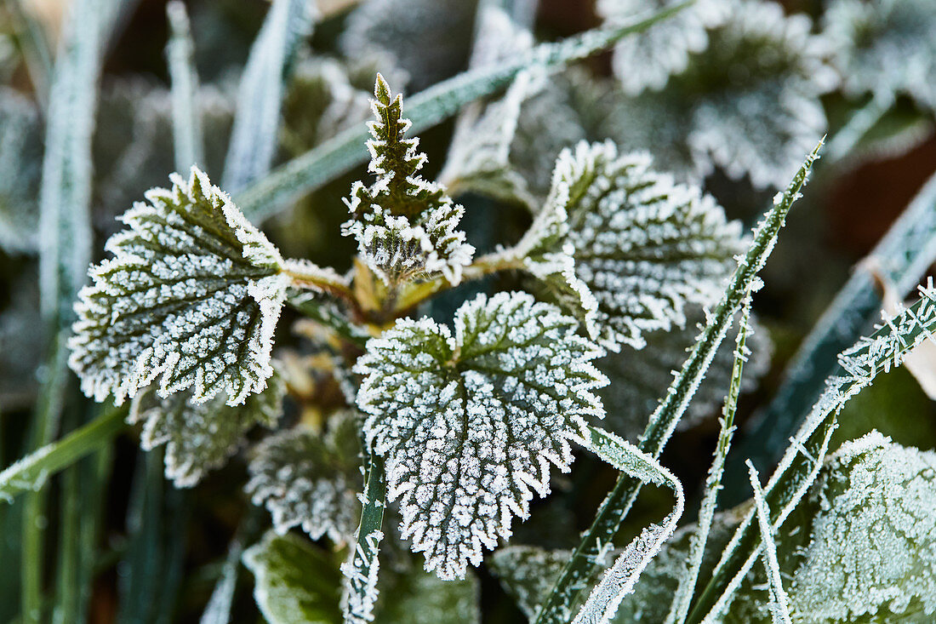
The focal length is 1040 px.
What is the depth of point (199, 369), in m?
0.113
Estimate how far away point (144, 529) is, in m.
0.155
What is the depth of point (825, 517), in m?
0.125
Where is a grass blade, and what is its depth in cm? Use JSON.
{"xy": [711, 477], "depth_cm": 12.3}
